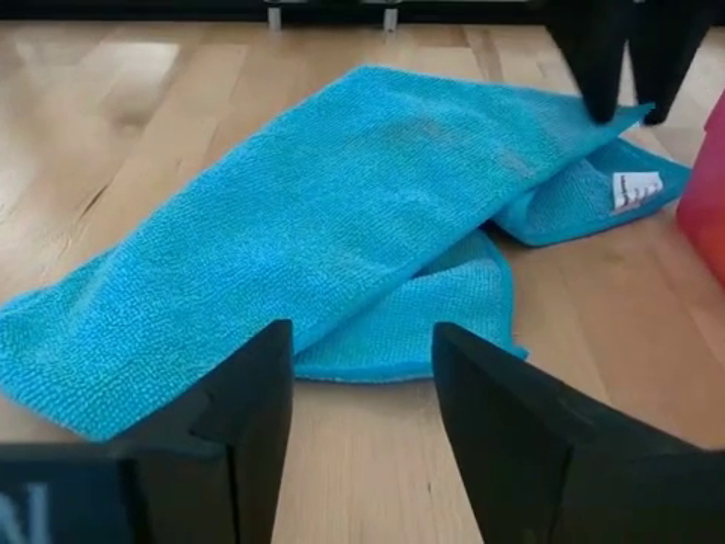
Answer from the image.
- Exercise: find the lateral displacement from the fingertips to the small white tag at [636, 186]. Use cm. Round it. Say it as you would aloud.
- fifteen centimetres to the right
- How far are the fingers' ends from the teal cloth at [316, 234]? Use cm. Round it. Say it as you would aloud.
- eleven centimetres
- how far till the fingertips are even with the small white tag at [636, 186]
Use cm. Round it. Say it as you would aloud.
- sixteen centimetres
